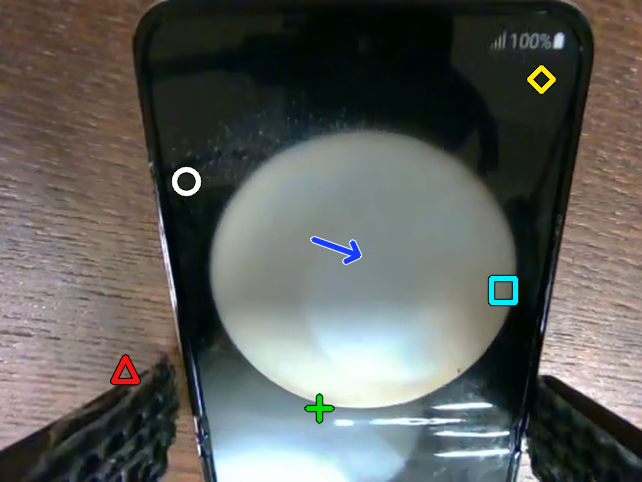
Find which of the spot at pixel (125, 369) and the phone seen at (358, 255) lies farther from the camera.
The spot at pixel (125, 369).

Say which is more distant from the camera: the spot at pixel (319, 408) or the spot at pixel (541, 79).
The spot at pixel (319, 408).

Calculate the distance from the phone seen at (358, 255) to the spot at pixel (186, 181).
Approximately 3.4 centimetres.

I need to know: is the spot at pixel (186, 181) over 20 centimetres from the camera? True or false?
False.

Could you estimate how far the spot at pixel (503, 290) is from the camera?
Approximately 8.3 centimetres.

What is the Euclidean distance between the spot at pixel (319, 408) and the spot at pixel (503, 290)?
Approximately 4.6 centimetres.

